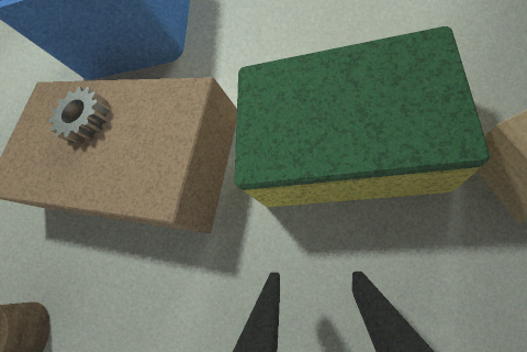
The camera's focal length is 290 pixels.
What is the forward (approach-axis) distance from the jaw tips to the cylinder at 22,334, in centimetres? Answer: 2.5 centimetres.
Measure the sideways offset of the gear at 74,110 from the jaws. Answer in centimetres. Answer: 12.8 centimetres to the left.
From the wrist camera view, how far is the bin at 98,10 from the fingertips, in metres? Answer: 0.189 metres.
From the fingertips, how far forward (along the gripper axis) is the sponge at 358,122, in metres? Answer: 0.006 metres.
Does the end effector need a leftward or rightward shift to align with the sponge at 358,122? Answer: Right.
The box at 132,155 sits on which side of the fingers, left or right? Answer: Left.
